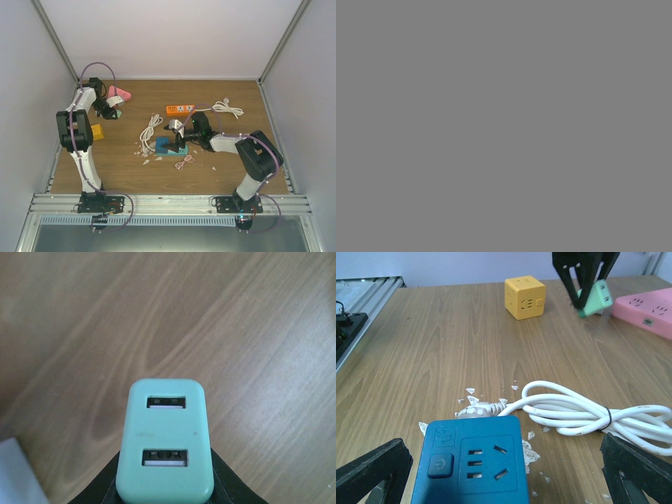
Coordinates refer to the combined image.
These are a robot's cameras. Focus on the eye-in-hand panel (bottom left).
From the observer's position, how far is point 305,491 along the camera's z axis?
0.166 m

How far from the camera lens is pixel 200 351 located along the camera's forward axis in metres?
0.145

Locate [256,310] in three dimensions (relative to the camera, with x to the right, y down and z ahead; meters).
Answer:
(0.058, -0.045, 0.146)

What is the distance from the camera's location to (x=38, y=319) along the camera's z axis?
13.2 cm

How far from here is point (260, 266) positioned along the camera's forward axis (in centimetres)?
14.3

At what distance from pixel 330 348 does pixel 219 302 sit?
0.286ft

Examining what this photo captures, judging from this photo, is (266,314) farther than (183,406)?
Yes

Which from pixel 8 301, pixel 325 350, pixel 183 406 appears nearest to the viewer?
pixel 183 406

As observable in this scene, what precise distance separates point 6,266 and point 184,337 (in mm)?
114

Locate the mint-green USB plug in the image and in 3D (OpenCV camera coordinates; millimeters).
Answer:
(165, 442), at (-1, 18, 61)

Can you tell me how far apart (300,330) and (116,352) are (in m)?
0.126

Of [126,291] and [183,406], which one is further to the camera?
[126,291]

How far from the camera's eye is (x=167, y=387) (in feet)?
0.241

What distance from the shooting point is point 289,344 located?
0.151 metres

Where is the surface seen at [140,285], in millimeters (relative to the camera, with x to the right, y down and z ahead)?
(-17, -58, 136)

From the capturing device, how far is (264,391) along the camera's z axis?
153 millimetres

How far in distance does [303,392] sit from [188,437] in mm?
131

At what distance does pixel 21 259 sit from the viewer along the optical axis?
128mm
